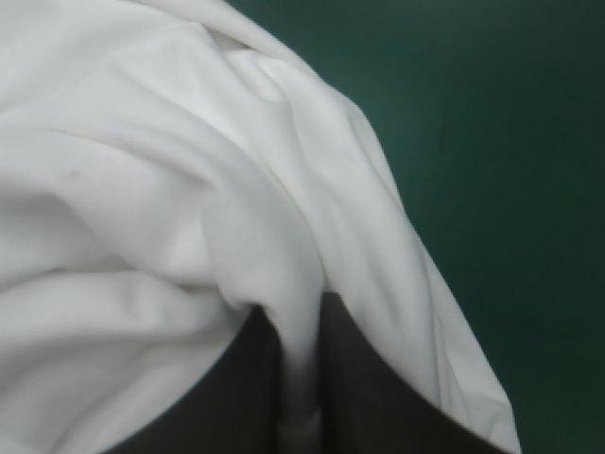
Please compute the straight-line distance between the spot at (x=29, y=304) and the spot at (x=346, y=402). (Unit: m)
About 0.092 meters

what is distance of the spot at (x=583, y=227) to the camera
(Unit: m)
About 0.177 meters

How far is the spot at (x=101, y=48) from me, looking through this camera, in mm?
About 133 millimeters

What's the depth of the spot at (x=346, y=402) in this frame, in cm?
About 7.1 centimeters

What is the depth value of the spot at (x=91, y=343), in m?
About 0.123 meters

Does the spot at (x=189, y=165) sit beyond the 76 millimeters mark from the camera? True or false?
True

